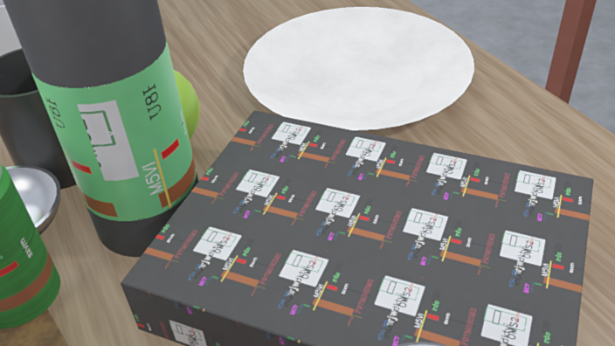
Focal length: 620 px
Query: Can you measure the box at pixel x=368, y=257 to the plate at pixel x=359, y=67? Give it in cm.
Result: About 30.3 cm.
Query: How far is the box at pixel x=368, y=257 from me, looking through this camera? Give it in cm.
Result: The depth is 39.7 cm.
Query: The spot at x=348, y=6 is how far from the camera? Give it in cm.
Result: I'd estimate 76.4 cm.
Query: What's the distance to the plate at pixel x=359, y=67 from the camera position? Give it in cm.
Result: Maybe 65.2 cm.
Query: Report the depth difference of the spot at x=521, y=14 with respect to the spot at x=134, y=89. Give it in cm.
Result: About 169.8 cm further away.
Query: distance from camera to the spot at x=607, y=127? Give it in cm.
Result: The spot at x=607, y=127 sits about 161.9 cm away.
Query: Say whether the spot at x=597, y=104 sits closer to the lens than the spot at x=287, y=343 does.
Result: no
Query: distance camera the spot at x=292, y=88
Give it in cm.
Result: That's 62.7 cm.
